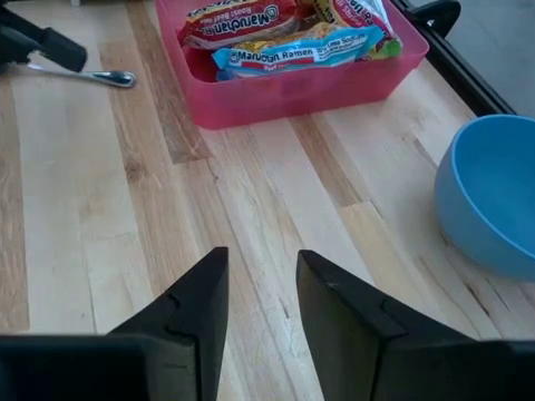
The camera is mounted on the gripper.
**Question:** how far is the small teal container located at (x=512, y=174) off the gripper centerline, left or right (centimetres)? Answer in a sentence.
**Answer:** Seen from the wrist camera, the small teal container located at (x=512, y=174) is offset from the fingertips by 25.5cm to the right.

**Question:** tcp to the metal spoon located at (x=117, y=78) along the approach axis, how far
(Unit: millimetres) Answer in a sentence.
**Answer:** The along-axis distance from the fingertips to the metal spoon located at (x=117, y=78) works out to 310mm.

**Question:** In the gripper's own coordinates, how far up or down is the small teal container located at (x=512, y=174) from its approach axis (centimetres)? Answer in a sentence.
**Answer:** The up/down move of the end effector in its own frame that lines it up with the small teal container located at (x=512, y=174) is 4.0cm down.

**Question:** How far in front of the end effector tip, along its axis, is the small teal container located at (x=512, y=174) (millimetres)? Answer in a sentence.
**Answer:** Along the tool axis, the small teal container located at (x=512, y=174) sits beyond the tool tip by 233mm.

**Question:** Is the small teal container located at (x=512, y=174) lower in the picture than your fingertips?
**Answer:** No.

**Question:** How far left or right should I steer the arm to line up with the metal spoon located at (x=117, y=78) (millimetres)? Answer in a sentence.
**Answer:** With respect to the gripper tips, the lateral displacement of the metal spoon located at (x=117, y=78) is 132mm to the left.

